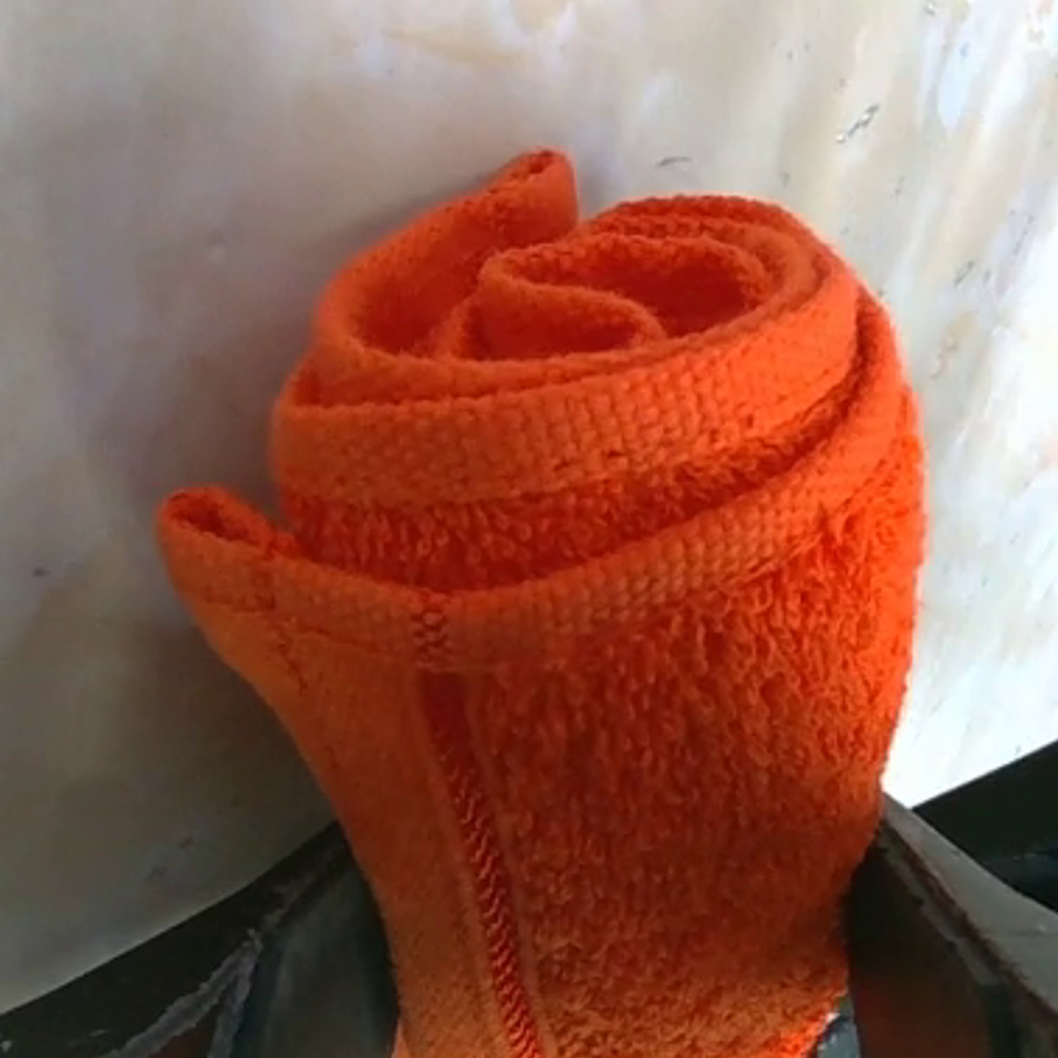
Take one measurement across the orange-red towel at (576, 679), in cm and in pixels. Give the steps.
Actual span ~ 5.6 cm
Endpoints: (317, 772), (918, 557)
Apparent span = sqrt((918 - 317)**2 + (772 - 557)**2) = 638 px
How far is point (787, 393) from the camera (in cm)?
9.4
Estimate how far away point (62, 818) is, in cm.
11.0
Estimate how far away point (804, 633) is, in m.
0.10
